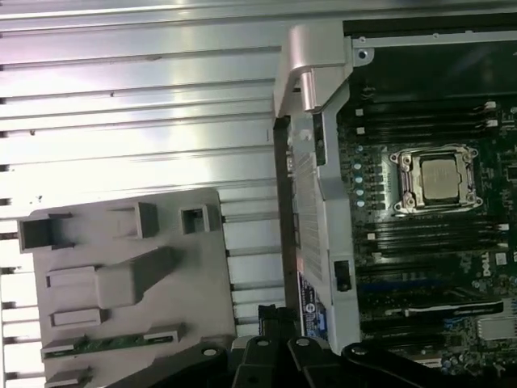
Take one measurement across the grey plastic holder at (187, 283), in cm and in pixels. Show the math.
Physical size ≈ 21.8 cm
Edge pixels: (37, 305), (228, 279)
Size in the image = √((228 − 37)² + (305 − 279)²) = 193 px
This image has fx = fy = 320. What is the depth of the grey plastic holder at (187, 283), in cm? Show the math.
Distance from the camera = focal length × physical size ÷ size in the image = 320 × 21.8 ÷ 193 = 36.1 cm
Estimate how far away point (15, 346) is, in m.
0.363
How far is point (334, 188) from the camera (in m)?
0.213
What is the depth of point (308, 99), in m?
0.217
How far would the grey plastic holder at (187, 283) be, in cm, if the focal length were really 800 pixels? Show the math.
Distance from the camera = focal length × physical size ÷ size in the image = 800 × 21.8 ÷ 193 = 90.4 cm
